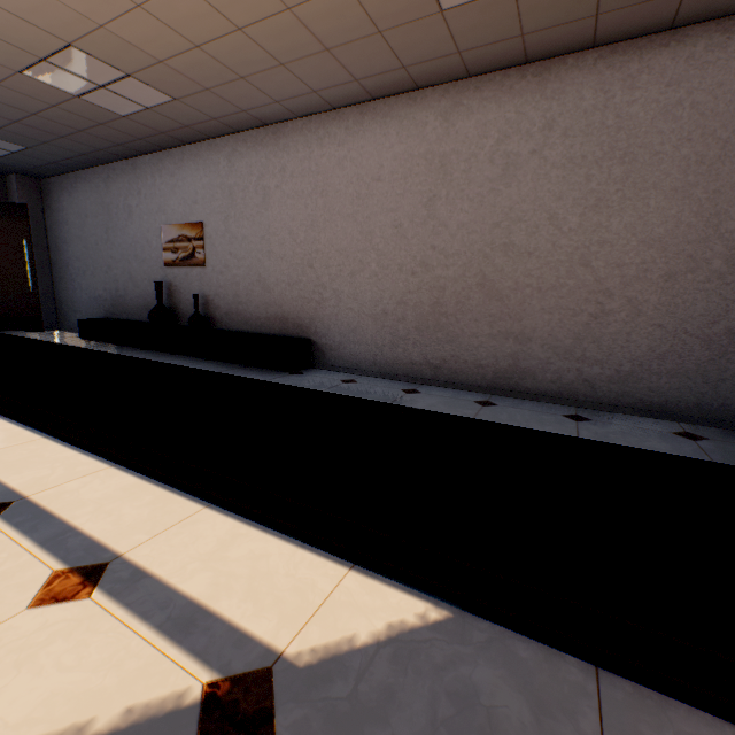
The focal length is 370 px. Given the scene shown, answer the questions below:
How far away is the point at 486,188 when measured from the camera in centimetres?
355

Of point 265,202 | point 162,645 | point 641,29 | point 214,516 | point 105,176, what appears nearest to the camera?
point 162,645

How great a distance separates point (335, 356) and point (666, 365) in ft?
10.9

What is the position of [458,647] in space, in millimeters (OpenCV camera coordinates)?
(255, 782, 1027)

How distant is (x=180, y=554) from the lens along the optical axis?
135 cm

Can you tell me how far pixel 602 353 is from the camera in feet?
10.8

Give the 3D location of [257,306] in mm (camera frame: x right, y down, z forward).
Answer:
(-1538, -861, 5152)

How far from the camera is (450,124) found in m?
3.61

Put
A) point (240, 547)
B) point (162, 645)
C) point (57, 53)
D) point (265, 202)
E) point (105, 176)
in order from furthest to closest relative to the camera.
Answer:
1. point (105, 176)
2. point (265, 202)
3. point (57, 53)
4. point (240, 547)
5. point (162, 645)

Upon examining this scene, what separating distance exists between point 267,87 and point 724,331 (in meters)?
4.70

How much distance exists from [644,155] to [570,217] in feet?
2.13

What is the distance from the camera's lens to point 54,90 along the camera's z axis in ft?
12.9

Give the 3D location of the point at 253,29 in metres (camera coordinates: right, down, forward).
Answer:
(-0.91, -2.69, 2.92)

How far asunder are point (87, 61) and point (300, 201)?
225 centimetres

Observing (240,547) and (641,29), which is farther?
(641,29)

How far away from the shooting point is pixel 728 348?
9.52ft

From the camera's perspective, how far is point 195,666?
37.4 inches

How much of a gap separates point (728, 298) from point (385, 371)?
3058 mm

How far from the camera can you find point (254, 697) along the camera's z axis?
34.7 inches

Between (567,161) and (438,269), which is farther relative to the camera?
(438,269)

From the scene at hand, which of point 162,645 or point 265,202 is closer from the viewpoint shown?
point 162,645

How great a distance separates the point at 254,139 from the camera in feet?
15.6

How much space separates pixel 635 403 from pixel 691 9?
2909mm
